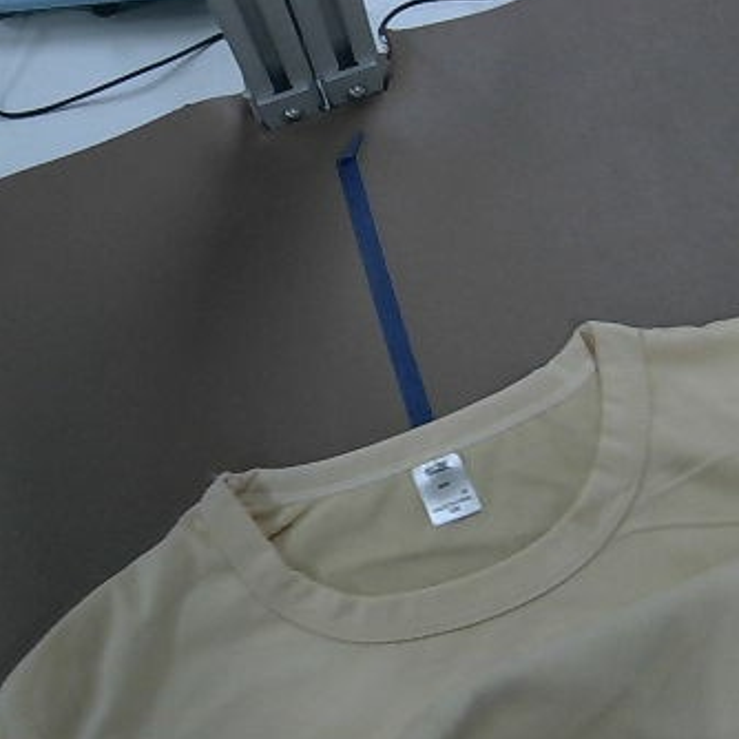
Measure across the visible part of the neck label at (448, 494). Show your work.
True size ≈ 2.6 cm
Edges: (434, 458), (459, 520)
Size in the image = √((459 − 434)² + (520 − 458)²) = 67 px
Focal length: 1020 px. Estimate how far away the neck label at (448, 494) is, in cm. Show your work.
Distance from the camera = focal length × true size ÷ size in the image = 1020 × 2.6 ÷ 67 = 39.6 cm
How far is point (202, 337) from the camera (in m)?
0.47
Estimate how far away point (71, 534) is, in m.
0.45
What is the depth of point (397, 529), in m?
0.41
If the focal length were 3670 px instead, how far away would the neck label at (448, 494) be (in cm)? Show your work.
Distance from the camera = focal length × true size ÷ size in the image = 3670 × 2.6 ÷ 67 = 142.4 cm
